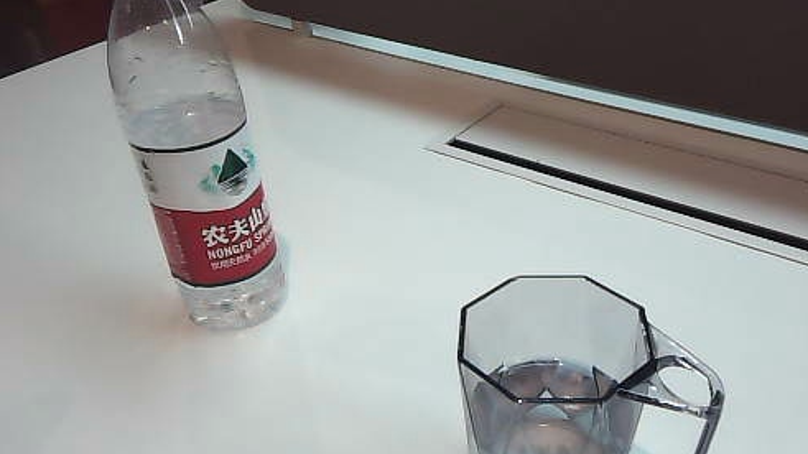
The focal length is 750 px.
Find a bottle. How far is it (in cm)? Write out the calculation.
Location: (178, 99)
Opposite edges: (130, 146), (244, 108)
Apparent span = √((244 - 130)² + (146 - 108)²) = 120 px
Physical span ≈ 6.3 cm
Depth = focal length × physical span / apparent span = 750 × 6.3 / 120 = 39.4 cm
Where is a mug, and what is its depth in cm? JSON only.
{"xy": [563, 359], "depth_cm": 35.3}
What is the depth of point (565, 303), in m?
0.34
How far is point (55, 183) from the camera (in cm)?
63.1
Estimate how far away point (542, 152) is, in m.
0.65
